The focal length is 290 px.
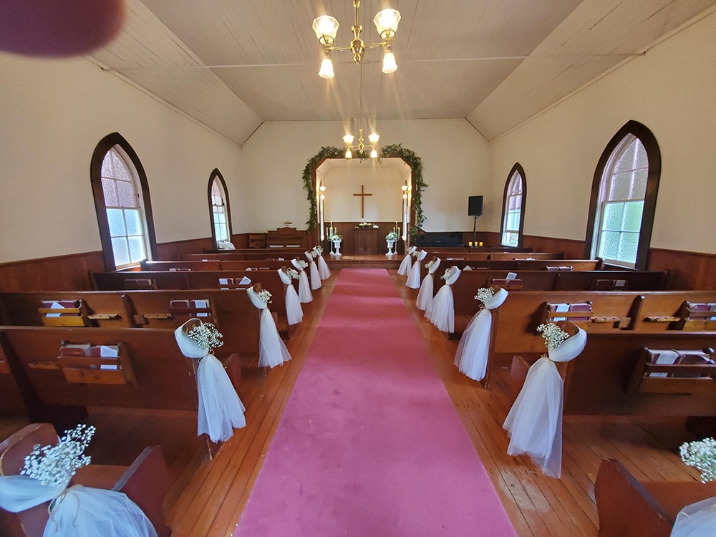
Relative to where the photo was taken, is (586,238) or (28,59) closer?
(28,59)

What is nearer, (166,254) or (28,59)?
(28,59)

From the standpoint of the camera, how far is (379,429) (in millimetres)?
2105

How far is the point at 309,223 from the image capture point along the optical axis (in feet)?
28.9

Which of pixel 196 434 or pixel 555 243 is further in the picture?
pixel 555 243

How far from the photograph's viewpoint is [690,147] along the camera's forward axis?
3.21 metres

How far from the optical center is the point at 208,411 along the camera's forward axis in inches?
69.8

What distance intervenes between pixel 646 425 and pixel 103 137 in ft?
21.4

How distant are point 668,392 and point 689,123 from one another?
3.34 metres

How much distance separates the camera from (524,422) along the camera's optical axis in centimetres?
175

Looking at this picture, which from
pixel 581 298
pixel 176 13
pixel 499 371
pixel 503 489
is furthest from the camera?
pixel 176 13

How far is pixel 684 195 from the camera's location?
3289mm

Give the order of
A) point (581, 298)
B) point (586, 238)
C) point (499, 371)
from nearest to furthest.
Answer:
point (581, 298), point (499, 371), point (586, 238)

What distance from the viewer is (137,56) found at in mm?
4031

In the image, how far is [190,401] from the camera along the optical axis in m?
1.79

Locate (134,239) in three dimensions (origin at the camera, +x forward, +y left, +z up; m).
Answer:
(4.64, 3.56, 0.46)

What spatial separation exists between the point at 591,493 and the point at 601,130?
16.5 feet

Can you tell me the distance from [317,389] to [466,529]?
148cm

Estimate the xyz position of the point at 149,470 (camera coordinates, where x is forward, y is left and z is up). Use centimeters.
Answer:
(116, 83, -81)

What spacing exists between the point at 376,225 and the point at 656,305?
30.1 ft

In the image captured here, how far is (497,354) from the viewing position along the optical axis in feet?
9.79

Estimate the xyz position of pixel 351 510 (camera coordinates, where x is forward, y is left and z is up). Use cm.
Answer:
(153, 4, -127)

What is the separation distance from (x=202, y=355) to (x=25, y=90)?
11.8 ft
